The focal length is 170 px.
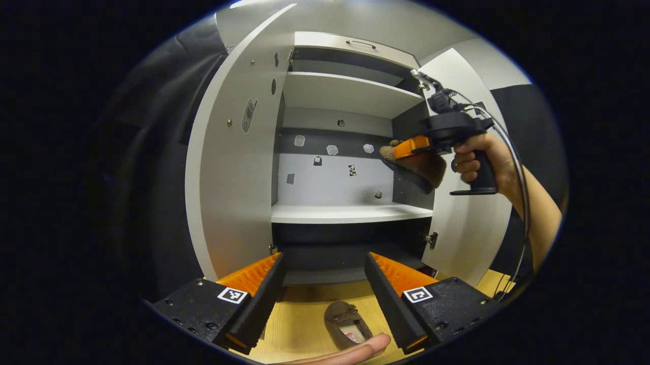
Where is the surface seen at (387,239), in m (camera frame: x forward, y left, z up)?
(0.622, -0.266, -0.264)

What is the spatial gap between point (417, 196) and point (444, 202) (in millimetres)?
143

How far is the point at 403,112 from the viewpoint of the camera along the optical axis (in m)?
0.560

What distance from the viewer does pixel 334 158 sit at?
61.3 cm

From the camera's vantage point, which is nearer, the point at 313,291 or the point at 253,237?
the point at 253,237

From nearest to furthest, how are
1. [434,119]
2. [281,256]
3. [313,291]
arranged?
[281,256] → [434,119] → [313,291]

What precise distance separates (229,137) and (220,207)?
7.1 cm

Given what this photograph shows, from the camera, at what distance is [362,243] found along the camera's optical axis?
1.919 feet

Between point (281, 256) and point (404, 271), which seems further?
point (281, 256)

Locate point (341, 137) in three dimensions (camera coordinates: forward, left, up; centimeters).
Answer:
(61.2, -6.5, 21.3)

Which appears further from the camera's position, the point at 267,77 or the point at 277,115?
the point at 277,115

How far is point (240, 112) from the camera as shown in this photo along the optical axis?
0.136 metres

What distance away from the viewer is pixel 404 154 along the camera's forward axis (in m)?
0.273

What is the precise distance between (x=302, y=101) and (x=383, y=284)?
0.643 meters

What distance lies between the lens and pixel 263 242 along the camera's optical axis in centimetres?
25.5

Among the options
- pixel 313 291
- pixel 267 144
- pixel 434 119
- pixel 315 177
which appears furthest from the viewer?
pixel 315 177

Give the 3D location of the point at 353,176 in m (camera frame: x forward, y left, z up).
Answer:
(0.631, -0.113, 0.035)

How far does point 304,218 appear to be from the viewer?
35.1 centimetres

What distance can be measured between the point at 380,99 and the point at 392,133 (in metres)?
0.211

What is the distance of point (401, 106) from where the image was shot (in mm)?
515

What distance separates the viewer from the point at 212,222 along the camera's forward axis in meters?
0.099

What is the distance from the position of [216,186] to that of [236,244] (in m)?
0.077

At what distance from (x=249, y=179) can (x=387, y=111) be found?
62.5 cm
